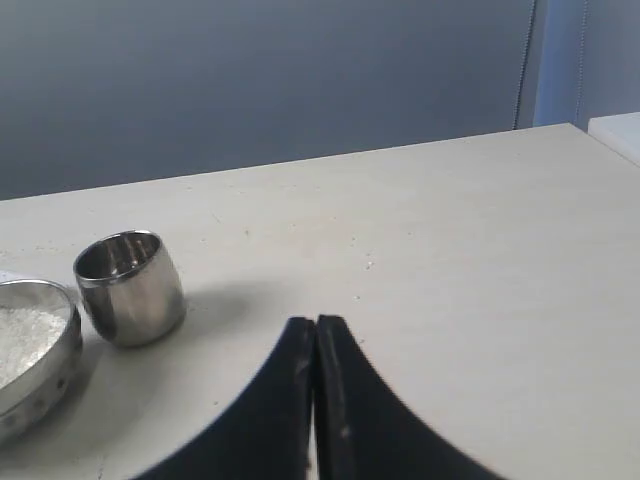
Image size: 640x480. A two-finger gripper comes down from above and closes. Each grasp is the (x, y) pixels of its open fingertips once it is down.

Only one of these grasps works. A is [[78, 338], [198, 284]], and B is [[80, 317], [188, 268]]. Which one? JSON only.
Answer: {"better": "B", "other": "slips"}

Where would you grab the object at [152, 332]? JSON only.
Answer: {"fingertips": [[71, 306], [184, 261]]}

